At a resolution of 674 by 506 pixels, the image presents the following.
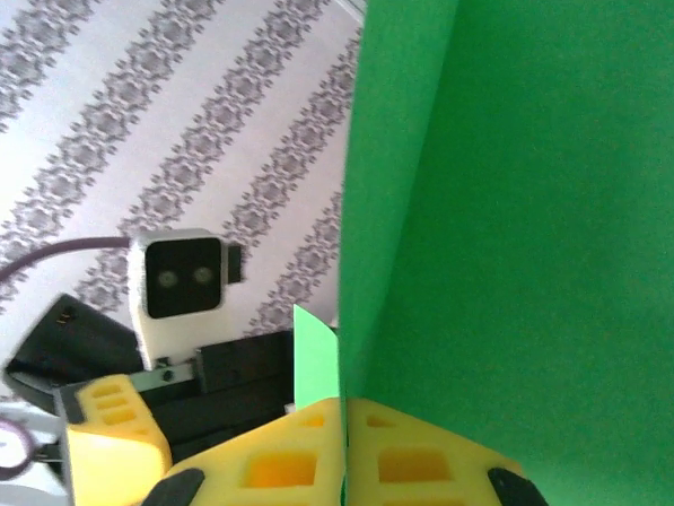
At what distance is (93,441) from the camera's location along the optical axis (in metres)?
0.148

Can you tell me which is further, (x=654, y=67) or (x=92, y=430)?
(x=92, y=430)

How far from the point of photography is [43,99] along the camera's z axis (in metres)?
0.657

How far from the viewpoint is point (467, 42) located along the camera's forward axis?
126 millimetres

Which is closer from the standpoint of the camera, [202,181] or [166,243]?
[166,243]

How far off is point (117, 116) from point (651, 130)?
2.415 ft

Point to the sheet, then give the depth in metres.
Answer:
(544, 204), 0.121 metres

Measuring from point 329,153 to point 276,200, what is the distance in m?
0.129

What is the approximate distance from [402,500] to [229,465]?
1.01 inches

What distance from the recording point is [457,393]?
0.395 feet

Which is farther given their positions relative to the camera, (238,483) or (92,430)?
(92,430)

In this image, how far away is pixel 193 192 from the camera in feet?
2.419

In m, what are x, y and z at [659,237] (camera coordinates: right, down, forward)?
(0.087, -0.004, 0.118)

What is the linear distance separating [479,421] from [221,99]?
726mm

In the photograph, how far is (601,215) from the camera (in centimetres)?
12.0

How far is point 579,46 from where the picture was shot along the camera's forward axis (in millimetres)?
122

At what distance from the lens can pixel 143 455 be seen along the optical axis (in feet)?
0.475

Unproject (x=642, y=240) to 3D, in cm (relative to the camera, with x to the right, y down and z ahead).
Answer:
(8.3, -0.4, 11.8)
